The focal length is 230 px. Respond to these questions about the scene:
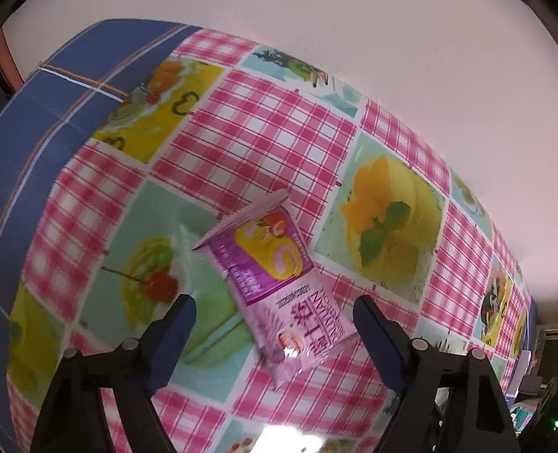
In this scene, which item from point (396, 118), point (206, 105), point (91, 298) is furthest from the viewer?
point (396, 118)

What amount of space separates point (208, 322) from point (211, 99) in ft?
0.545

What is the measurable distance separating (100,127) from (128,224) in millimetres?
96

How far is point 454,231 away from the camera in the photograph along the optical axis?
0.190 m

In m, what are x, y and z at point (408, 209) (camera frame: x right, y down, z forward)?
(0.113, -0.015, 0.179)

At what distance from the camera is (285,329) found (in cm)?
10.6

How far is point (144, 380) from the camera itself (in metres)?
0.049

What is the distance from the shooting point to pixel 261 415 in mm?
118

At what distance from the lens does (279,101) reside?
0.171 meters

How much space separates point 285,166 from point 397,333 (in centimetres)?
12.9

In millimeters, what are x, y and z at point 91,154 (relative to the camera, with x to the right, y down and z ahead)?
(-145, -58, 128)

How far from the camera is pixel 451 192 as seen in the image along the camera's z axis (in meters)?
0.197

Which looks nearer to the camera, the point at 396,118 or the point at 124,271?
the point at 124,271

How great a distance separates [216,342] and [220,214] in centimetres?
8.1

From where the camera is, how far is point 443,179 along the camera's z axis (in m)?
0.197

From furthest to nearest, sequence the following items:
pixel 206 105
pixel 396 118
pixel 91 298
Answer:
pixel 396 118 → pixel 206 105 → pixel 91 298

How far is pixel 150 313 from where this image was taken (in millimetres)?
118

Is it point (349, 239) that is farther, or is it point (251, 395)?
point (349, 239)

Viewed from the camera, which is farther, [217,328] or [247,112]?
[247,112]

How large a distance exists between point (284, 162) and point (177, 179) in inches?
3.02

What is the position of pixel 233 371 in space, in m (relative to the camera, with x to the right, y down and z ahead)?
(-0.028, 0.091, 0.122)

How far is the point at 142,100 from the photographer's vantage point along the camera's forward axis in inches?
5.90

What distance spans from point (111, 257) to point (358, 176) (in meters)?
0.189
